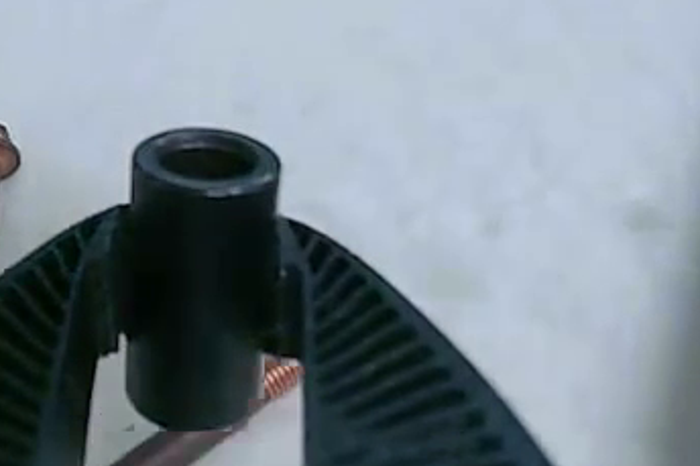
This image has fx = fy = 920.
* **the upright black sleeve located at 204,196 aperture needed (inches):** 0.8
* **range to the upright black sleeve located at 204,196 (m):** 0.115
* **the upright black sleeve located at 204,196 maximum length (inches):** 1.7
